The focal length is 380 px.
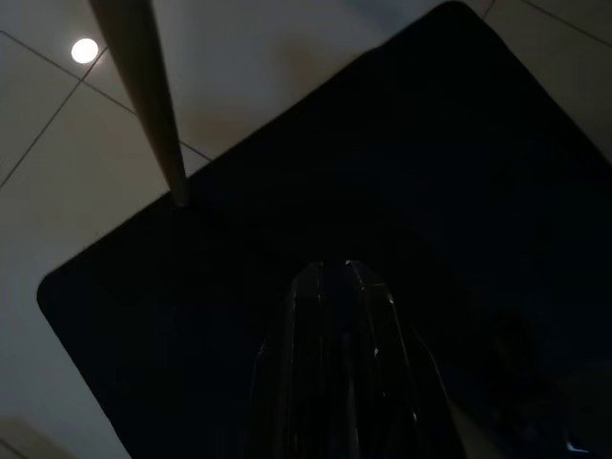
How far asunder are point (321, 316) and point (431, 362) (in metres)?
0.023

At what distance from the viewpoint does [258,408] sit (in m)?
0.069

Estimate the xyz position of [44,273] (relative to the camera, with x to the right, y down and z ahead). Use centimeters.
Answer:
(-47.0, 8.1, 67.2)

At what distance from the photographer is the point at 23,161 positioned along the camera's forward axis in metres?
0.717

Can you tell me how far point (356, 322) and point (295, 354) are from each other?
1.3cm

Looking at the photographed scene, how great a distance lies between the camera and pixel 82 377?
627mm

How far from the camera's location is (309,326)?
0.077 meters

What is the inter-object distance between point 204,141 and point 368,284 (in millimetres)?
702

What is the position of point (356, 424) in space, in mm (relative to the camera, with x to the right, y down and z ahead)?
(8, 35, 67)

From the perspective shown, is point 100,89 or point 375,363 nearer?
point 375,363

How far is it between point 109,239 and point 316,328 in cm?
70.1

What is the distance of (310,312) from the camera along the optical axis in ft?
0.260

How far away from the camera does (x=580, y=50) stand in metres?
0.819

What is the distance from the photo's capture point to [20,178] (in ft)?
2.331

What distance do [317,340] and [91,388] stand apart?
2.296ft

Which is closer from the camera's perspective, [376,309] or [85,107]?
[376,309]

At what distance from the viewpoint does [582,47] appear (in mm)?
820

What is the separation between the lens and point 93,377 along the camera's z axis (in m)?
0.627

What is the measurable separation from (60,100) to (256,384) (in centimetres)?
86.4

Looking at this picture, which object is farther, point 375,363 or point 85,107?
point 85,107

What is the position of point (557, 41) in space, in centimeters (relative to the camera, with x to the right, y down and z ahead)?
(53.5, -40.3, 81.9)
